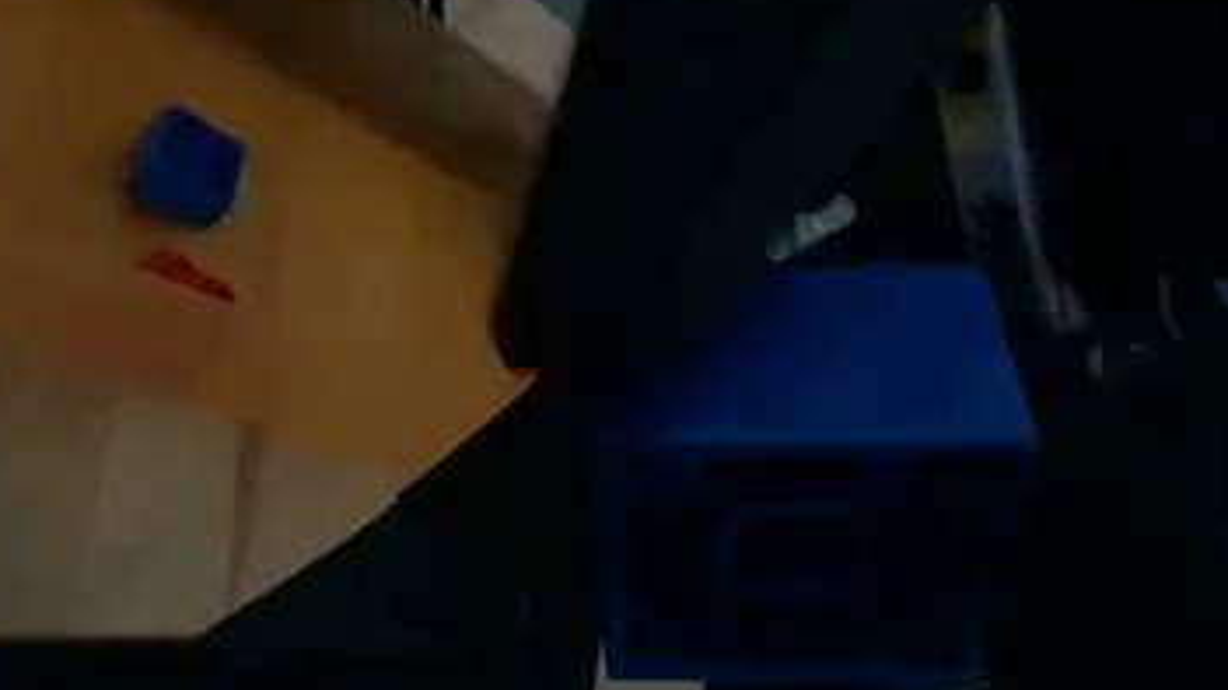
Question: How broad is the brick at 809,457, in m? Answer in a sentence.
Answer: From the image, the width of the brick at 809,457 is estimated at 0.032 m.

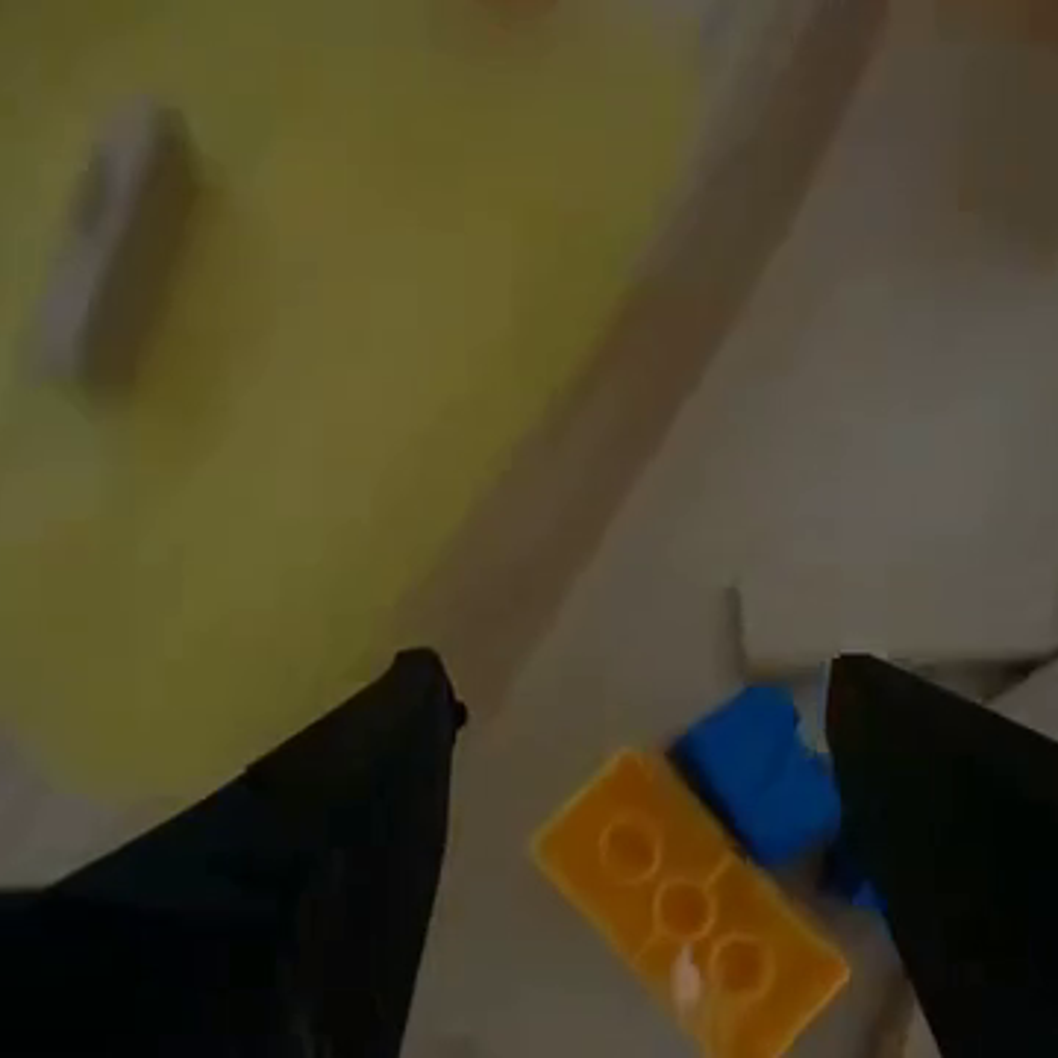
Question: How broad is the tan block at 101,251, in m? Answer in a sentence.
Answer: From the image, the width of the tan block at 101,251 is estimated at 0.028 m.

